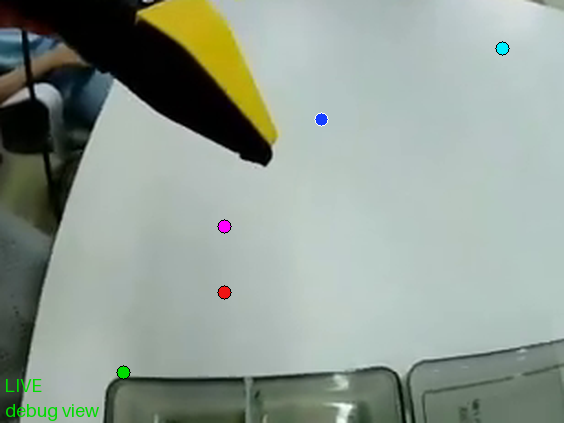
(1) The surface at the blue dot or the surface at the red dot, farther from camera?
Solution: The surface at the blue dot.
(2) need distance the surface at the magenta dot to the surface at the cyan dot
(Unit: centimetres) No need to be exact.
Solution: 42 cm.
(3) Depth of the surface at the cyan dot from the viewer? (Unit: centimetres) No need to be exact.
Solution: 41 cm.
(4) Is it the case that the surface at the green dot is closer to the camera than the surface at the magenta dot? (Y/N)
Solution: Y.
